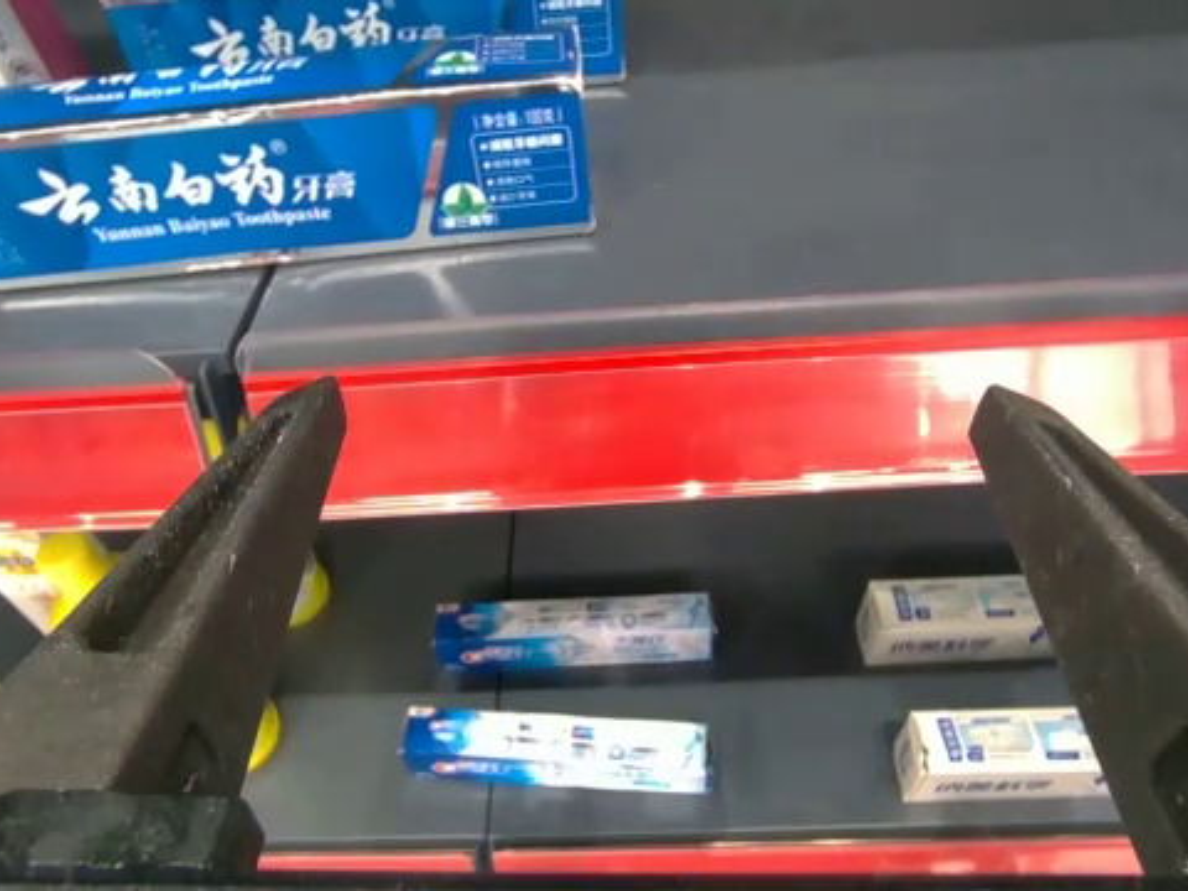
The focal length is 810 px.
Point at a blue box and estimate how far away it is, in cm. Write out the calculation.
Location: (399, 147)
Edge pixels: (229, 68), (248, 263)
Size in pixels = sqrt((248 - 229)^2 + (263 - 68)^2) = 196 px
Physical size: about 5.2 cm
Distance = focal length * physical size / size in pixels = 810 * 5.2 / 196 = 21.5 cm
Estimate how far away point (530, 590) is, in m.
0.66
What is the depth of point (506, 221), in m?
0.23
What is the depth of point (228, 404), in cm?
21.6
